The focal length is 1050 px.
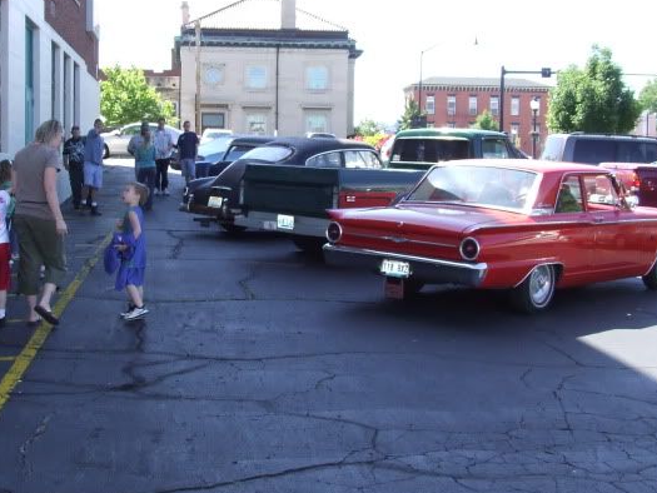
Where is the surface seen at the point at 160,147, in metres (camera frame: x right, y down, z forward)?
(-3.94, -2.34, 24.47)

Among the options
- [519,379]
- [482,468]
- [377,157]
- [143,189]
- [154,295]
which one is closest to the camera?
[482,468]

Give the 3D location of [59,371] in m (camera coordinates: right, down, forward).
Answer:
(-1.92, 0.89, 7.39)

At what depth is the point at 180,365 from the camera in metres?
7.69

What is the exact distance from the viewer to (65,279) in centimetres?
1177

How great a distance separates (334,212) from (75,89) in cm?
1940

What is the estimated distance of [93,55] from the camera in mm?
32795

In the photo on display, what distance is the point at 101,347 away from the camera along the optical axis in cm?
829

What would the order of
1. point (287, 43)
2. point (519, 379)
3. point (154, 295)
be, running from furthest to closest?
point (287, 43)
point (154, 295)
point (519, 379)

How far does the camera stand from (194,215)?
20559 mm

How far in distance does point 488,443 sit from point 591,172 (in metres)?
5.89

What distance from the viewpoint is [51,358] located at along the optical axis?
7807 millimetres

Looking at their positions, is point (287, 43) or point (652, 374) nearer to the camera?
point (652, 374)

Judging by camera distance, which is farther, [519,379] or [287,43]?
[287,43]

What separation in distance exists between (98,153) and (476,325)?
40.1ft

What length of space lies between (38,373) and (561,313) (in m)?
5.40

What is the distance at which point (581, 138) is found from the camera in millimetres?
21518

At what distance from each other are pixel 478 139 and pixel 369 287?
609 centimetres

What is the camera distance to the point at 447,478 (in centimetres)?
531

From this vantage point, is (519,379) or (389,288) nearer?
(519,379)

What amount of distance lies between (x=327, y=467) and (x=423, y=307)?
17.3 feet

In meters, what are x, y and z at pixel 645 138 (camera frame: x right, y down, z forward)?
(6.47, -2.22, 21.77)

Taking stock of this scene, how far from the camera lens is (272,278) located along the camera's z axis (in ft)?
40.5
